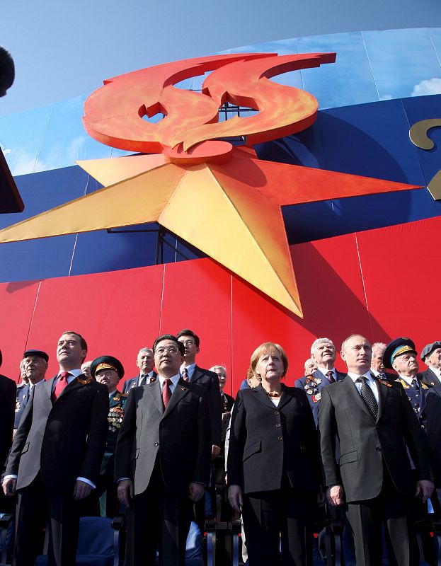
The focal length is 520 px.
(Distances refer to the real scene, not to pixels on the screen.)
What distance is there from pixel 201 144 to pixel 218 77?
2.18 meters

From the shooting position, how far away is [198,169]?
6.81 m

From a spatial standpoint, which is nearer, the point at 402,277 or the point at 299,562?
the point at 299,562

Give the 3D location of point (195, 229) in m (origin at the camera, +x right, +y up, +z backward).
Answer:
(-0.29, 0.61, -5.95)

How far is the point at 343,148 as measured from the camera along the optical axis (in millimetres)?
8555

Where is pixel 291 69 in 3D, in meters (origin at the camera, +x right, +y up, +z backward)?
(1.21, 3.65, -8.85)

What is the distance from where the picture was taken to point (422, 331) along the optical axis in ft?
18.0

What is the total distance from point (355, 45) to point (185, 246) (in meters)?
5.95

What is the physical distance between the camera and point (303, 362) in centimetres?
556

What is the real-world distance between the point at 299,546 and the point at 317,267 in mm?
3920

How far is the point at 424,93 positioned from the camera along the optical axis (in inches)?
367

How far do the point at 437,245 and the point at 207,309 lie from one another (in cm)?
273

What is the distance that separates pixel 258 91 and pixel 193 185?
253cm

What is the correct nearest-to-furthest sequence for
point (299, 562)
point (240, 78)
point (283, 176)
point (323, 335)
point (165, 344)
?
1. point (299, 562)
2. point (165, 344)
3. point (323, 335)
4. point (283, 176)
5. point (240, 78)

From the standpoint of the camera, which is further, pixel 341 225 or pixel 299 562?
pixel 341 225

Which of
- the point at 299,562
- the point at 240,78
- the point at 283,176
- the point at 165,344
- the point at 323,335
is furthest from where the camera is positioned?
the point at 240,78

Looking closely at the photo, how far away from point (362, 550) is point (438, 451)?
861 millimetres

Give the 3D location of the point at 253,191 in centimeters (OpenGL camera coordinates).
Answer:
(41, 114, -646)

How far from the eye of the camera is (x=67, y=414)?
2.87 meters

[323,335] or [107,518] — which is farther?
[323,335]

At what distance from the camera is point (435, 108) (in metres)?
8.97

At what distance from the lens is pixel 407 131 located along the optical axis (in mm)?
8703

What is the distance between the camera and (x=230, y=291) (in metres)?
6.14
